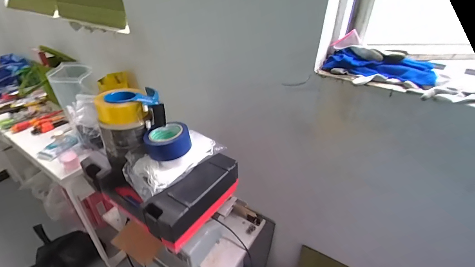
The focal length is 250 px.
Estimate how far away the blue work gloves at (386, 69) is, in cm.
66.3
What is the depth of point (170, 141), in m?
0.603
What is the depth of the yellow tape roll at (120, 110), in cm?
63.3
